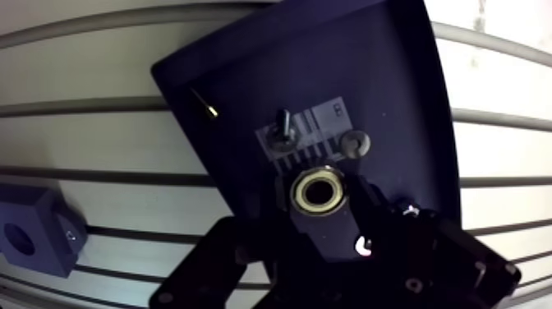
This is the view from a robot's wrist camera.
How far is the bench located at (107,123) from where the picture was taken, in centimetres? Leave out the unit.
17.5

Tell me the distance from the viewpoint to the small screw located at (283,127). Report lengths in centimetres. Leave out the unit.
16.2

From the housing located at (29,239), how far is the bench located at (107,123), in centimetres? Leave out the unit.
13.4

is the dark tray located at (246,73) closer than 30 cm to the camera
Yep.

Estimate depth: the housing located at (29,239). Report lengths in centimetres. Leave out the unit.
20.1

